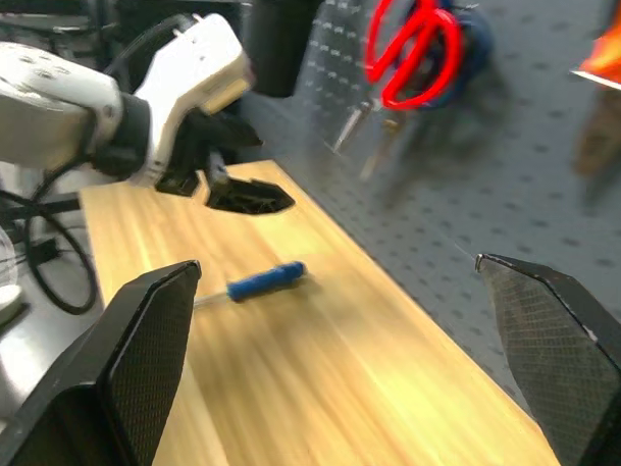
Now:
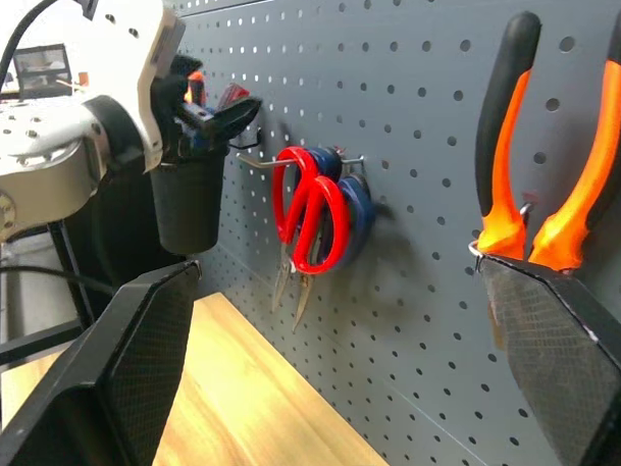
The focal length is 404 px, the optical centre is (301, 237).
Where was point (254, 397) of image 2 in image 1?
[302, 244]
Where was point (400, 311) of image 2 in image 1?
[473, 160]
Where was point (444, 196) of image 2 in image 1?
[557, 35]
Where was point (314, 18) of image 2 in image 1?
out of view
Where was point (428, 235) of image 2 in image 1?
[527, 78]
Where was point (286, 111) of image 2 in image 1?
out of view
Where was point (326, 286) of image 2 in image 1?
[398, 141]
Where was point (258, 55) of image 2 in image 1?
out of view
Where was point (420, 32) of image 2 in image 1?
out of view
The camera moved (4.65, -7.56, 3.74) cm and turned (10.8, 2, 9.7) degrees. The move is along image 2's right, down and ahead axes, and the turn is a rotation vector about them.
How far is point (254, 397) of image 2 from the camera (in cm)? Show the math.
Match in image 1: (302, 244)
Lens distortion: small
Corrected for the turn = (302, 244) rotated by (-10.8, -2, -9.7) degrees = (296, 322)
Parallax in y = 322 - 397 = -75 px
Pixels from centre = 322 - 237 = 85 px
Depth = (focal length · move down - pixels from centre · move ahead) / parallax = (404 · (-7.56) - 85 · 3.74) / (-75) = (-3054.24 - 317.9) / (-75) = -3372.14 / (-75) = 45.0 cm
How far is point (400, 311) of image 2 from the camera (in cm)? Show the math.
Match in image 1: (473, 160)
Lens distortion: small
Corrected for the turn = (473, 160) rotated by (-10.8, -2, -9.7) degrees = (444, 212)
Parallax in y = 212 - 311 = -99 px
Pixels from centre = 212 - 237 = -25 px
Depth = (focal length · move down - pixels from centre · move ahead) / parallax = (404 · (-7.56) - (-25) · 3.74) / (-99) = (-3054.24 - (-93.5)) / (-99) = -2960.74 / (-99) = 29.9 cm
